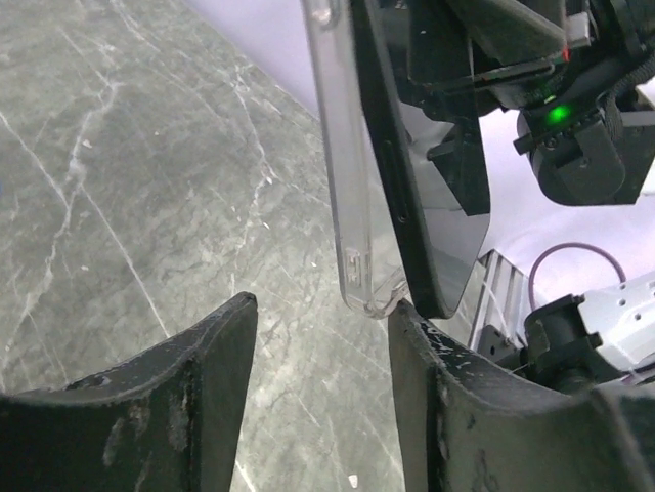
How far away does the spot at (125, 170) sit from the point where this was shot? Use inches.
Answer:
Approx. 16.8 in
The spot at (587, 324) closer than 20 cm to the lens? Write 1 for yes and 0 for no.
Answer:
0
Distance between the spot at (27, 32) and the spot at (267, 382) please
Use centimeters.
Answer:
Approx. 44.2 cm
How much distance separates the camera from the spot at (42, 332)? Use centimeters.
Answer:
Approx. 30.4 cm
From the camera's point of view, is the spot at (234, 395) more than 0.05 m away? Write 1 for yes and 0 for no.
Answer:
1
